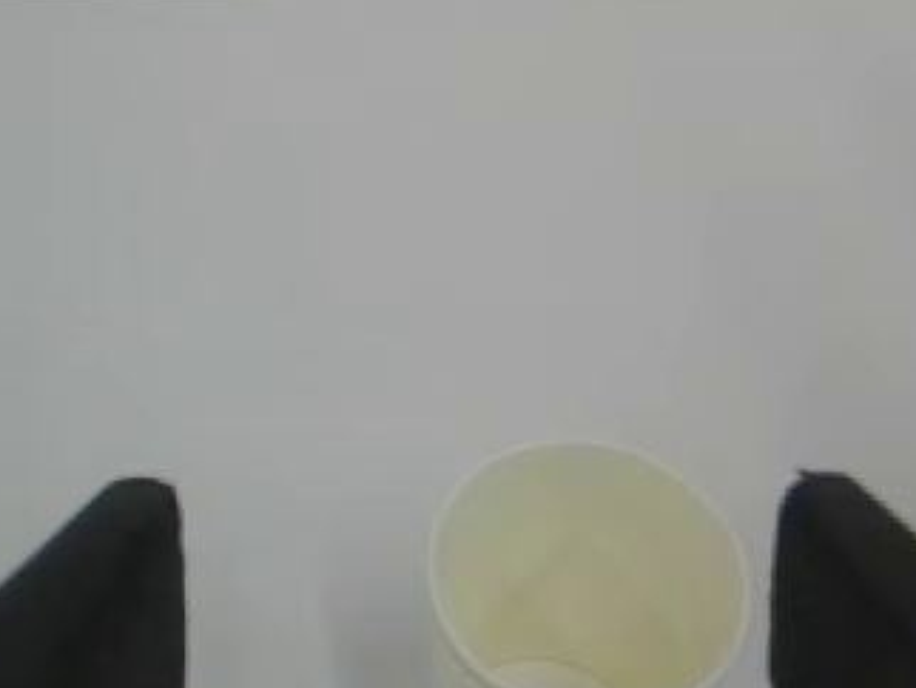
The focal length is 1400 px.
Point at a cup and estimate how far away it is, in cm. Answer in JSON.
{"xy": [590, 598], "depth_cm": 36.2}
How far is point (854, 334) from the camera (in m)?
0.499
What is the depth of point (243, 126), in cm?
55.9
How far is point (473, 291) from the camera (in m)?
0.498
